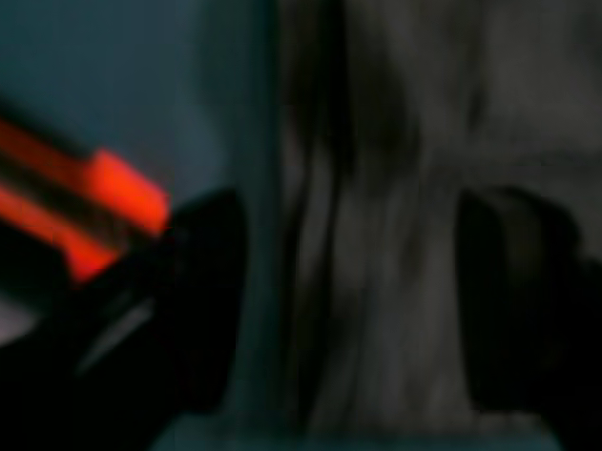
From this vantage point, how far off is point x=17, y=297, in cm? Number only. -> 14.1
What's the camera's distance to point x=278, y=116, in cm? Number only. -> 15.7
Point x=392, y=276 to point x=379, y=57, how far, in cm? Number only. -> 6.6
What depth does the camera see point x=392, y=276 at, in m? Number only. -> 0.152
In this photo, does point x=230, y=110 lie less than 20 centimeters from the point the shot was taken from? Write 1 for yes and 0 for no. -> 1
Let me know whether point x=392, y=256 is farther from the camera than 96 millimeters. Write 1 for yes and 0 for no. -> 1
